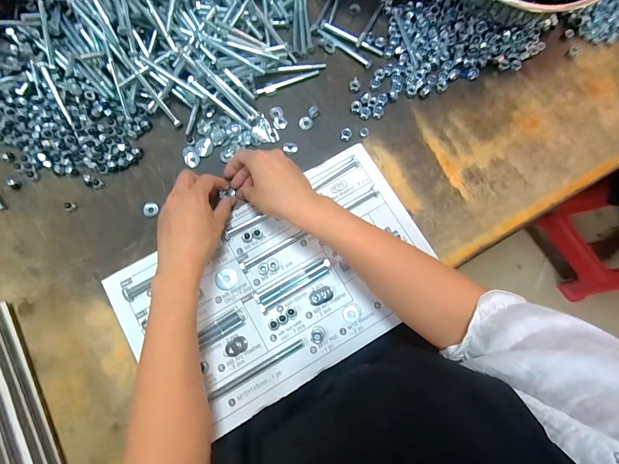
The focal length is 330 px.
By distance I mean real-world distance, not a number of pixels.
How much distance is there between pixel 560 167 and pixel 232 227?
1.551ft

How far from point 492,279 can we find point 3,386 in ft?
4.37

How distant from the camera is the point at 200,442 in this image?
32.1 cm

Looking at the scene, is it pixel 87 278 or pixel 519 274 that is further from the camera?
pixel 519 274

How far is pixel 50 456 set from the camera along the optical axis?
1.202 feet

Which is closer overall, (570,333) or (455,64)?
(570,333)

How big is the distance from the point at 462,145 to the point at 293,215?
0.29 m

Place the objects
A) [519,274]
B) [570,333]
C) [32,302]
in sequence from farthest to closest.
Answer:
[519,274] → [32,302] → [570,333]

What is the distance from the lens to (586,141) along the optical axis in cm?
48.3

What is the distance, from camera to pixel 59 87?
452mm

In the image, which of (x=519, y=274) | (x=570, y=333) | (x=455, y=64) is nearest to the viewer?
(x=570, y=333)

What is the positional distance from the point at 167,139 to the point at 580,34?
0.66 meters

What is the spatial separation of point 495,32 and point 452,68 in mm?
80

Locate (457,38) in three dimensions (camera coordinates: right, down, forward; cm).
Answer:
(22.5, -29.5, 49.6)

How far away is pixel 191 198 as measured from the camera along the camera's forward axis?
0.37 metres

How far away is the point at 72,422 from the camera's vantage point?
396 mm

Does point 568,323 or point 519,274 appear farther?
point 519,274

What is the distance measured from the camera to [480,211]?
17.90 inches

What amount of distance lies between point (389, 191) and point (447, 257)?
0.12 m

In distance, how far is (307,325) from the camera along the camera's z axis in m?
0.42

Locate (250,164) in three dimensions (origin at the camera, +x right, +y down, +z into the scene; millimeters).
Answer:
(-71, -82, 392)

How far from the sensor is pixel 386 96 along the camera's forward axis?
1.577ft

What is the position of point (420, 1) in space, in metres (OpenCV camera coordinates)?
(0.174, -0.360, 0.508)
